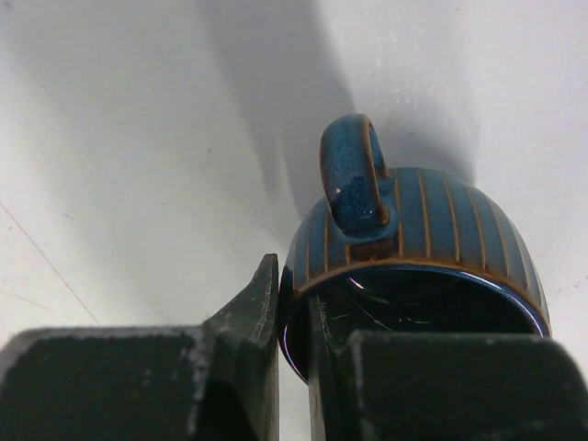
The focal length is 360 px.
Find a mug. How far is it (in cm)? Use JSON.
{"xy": [409, 239], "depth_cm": 9.3}
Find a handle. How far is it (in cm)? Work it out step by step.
Pixel: (352, 160)
Edge pixels: (336, 119), (371, 230)
Apparent span = sqrt((371 - 336)^2 + (230 - 119)^2) = 116 px
True span ≈ 3.1 cm
Depth = focal length * true span / apparent span = 360 * 3.1 / 116 = 9.6 cm
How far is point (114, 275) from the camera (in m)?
0.187
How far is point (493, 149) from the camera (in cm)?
14.3
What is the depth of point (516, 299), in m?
0.095
